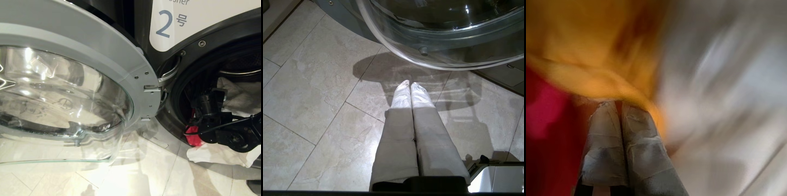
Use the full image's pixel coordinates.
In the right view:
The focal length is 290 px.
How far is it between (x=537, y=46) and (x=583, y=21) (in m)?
0.023

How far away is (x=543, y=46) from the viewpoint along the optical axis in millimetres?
124

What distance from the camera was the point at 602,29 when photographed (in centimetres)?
12.9

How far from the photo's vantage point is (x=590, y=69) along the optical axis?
0.413ft

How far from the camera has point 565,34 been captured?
0.412ft

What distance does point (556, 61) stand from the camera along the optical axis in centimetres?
12.6

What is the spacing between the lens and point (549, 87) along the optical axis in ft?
0.421

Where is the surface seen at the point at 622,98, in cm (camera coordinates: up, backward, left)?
(0.0, -12.6, 1.5)

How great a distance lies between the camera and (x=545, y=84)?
128mm

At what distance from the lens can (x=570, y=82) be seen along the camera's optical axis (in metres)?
0.124

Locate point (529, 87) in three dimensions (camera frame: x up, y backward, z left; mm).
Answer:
(5, -127, 58)

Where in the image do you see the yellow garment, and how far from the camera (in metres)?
(579, 41), 0.127 metres
